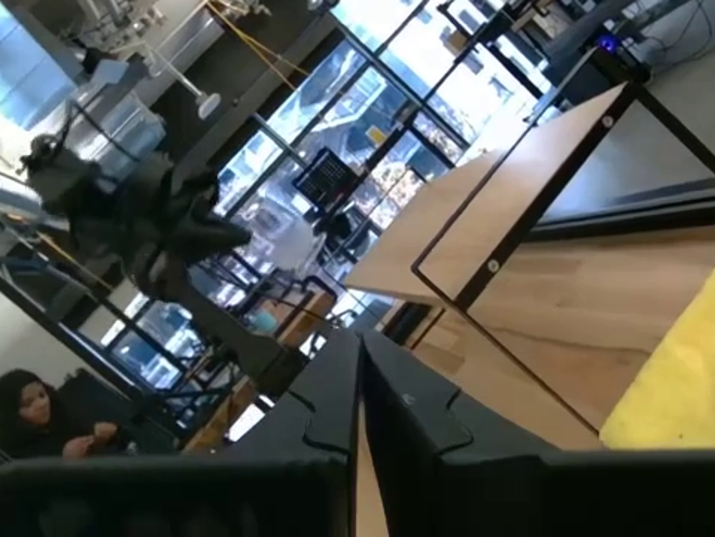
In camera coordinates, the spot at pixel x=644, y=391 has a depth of 31.9 cm.
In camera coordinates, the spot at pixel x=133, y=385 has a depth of 223.4 cm.
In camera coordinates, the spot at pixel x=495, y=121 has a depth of 388.6 cm.
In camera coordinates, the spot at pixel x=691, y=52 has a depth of 302.8 cm.
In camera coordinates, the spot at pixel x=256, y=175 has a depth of 402.7 cm.
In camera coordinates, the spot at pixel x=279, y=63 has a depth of 398.4 cm.
